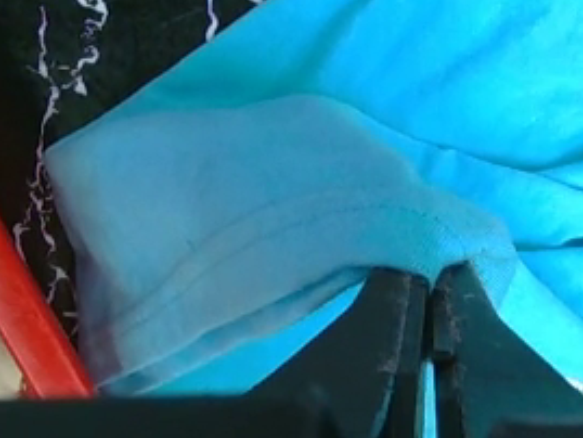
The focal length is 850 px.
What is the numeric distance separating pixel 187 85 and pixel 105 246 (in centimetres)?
7.4

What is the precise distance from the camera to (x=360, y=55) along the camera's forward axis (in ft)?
1.091

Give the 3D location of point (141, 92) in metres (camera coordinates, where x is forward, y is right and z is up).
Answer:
(0.324, -0.054, 0.047)

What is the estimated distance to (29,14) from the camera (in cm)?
31.7

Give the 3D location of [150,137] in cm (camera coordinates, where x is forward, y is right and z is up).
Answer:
(28.5, -4.5, 2.7)

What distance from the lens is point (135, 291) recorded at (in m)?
0.270

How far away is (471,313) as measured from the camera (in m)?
0.111

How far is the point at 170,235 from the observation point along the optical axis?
0.864 feet

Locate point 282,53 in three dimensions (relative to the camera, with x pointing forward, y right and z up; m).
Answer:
(0.326, -0.003, 0.064)

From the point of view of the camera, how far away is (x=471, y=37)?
342mm

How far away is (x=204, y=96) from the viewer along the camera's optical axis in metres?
0.322

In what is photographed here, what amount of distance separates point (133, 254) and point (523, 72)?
0.180 meters

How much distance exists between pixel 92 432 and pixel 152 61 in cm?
30.0

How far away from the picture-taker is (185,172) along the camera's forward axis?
0.269 meters

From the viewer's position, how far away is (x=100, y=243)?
0.284 meters
